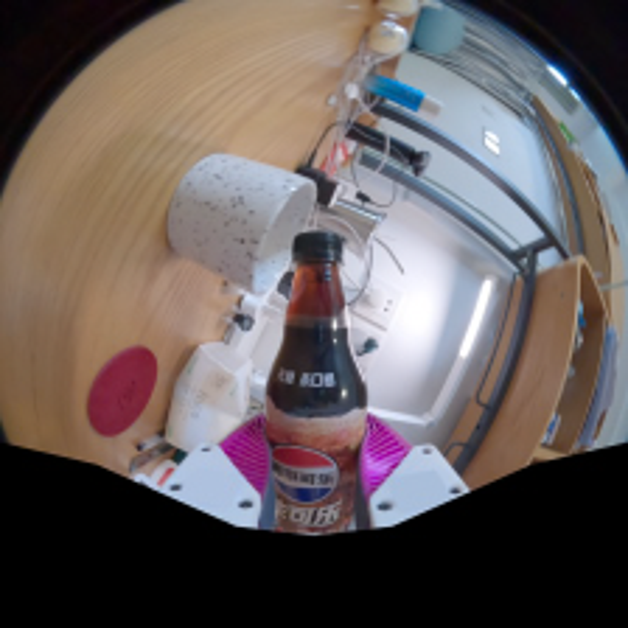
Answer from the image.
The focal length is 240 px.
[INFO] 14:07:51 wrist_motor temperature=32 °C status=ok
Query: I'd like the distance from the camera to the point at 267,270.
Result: approximately 7.0 inches
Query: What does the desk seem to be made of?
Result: Light-coloured wood.
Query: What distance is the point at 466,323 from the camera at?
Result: approximately 19.7 inches
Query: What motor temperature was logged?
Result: 32 °C
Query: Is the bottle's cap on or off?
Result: It's on.
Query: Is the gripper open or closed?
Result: The gripper is closed around a bottle.
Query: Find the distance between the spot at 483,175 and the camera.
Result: approximately 12.9 inches
